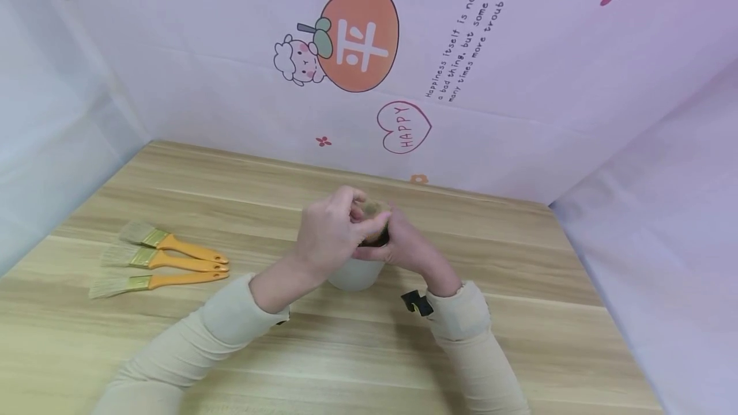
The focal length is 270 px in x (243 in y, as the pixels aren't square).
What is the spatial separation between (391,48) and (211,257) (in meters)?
0.470

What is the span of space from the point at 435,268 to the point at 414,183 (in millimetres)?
404

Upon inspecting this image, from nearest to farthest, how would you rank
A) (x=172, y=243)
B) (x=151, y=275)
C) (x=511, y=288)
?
(x=151, y=275), (x=172, y=243), (x=511, y=288)

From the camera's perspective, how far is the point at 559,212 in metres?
0.730

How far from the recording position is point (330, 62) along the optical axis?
447mm

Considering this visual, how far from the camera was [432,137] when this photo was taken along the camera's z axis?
57.1 centimetres

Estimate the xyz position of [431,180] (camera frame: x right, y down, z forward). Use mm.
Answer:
(173, -74, 683)

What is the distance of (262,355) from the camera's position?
0.375 m

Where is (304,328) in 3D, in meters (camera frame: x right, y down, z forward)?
(-0.086, 0.202, 0.411)

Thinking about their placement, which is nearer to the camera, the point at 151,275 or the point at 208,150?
the point at 151,275

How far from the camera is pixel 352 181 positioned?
0.661 meters

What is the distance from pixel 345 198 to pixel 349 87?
30.5cm

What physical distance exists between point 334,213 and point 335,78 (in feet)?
1.072

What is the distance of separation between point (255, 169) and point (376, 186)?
28.1cm

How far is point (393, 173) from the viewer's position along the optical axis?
0.684 meters

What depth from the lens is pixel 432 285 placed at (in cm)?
32.7

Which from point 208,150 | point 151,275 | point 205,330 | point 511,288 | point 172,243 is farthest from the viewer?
point 208,150

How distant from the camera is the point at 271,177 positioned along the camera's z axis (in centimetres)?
61.1

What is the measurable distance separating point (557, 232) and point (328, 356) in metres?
0.598

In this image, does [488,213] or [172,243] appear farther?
[488,213]

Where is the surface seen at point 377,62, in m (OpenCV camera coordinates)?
(0.024, -0.258, 0.440)

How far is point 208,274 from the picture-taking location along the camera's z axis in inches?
17.18

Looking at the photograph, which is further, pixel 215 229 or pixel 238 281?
pixel 215 229
